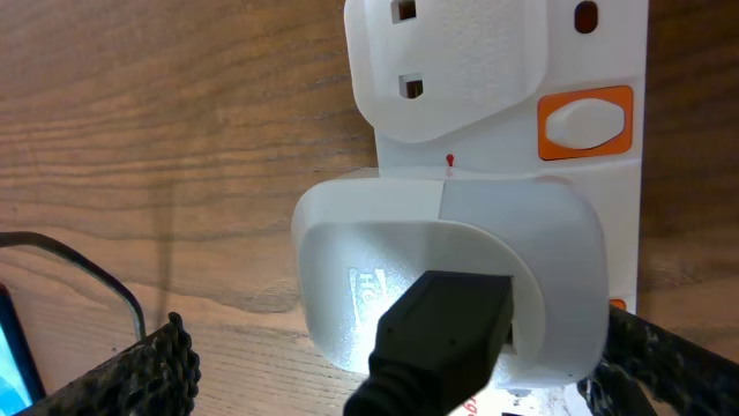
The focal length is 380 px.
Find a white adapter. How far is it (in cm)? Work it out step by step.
Location: (499, 81)
Edge pixels: (320, 183), (639, 196)
Size in the image = sqrt((639 - 320)^2 + (196 - 183)^2) = 319 px
Actual size: about 7.7 cm
Depth = focal length * actual size / size in the image = 380 * 7.7 / 319 = 9.2 cm
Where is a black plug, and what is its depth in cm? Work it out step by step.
Location: (445, 325)
Edge pixels: (379, 327), (491, 372)
Size in the image = sqrt((491 - 379)^2 + (372 - 327)^2) = 121 px
Actual size: about 1.6 cm
Depth = focal length * actual size / size in the image = 380 * 1.6 / 121 = 5.0 cm
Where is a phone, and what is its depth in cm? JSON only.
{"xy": [21, 387], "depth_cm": 28.6}
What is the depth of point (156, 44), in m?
0.160
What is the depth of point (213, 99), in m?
0.156
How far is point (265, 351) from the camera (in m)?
0.183
